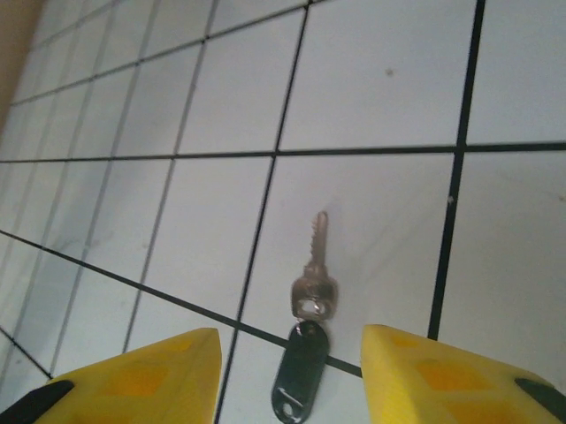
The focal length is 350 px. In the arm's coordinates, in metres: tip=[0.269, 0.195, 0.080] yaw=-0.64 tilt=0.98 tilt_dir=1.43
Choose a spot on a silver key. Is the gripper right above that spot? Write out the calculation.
Silver key: pixel (313, 291)
Where the gripper would land: (385, 343)
Error right in the picture ≈ -0.032 m
Error up in the picture ≈ 0.023 m
Picture right, in the arm's axes = (cos(yaw), sin(yaw)) = (cos(-0.64), sin(-0.64)) = (0.802, -0.597)
Picture up, in the arm's axes = (-sin(yaw), cos(yaw)) = (0.597, 0.802)
Move = error right × picture right + error up × picture up = -0.032 × (0.802, -0.597) + 0.023 × (0.597, 0.802) = (-0.012, 0.038) m
Target = tip + move = (0.269, 0.195) + (-0.012, 0.038) = (0.257, 0.233) m
Distance to move = √((-0.012)² + 0.038²) = 0.040 m
Lined up (within 0.02 m)? 0.040 ≥ 0.02, so no
